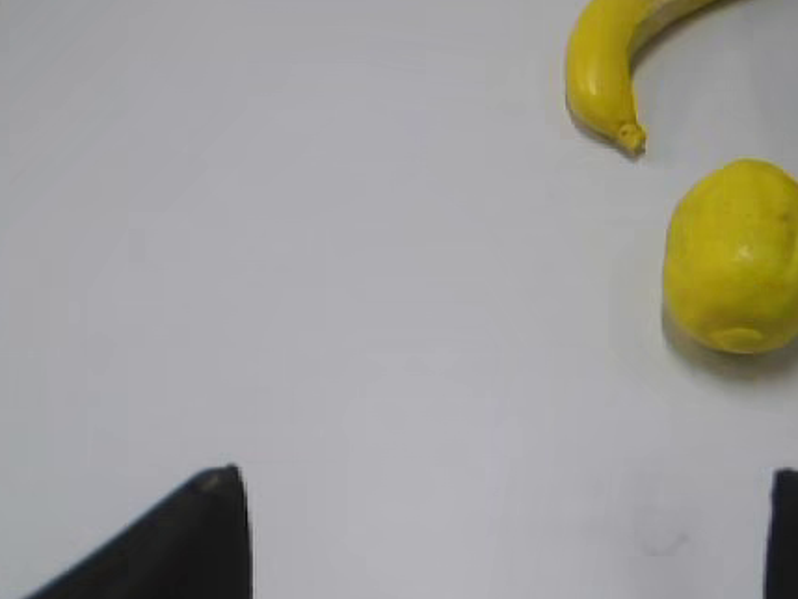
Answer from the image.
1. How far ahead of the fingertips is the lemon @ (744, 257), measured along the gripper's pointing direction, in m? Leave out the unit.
0.231
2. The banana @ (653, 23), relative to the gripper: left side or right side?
right
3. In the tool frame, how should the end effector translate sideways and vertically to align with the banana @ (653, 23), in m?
right: 0.082; up: 0.036
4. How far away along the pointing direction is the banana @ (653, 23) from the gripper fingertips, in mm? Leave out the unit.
404
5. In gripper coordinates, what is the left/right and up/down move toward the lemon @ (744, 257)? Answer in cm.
right: 9.3; down: 3.7
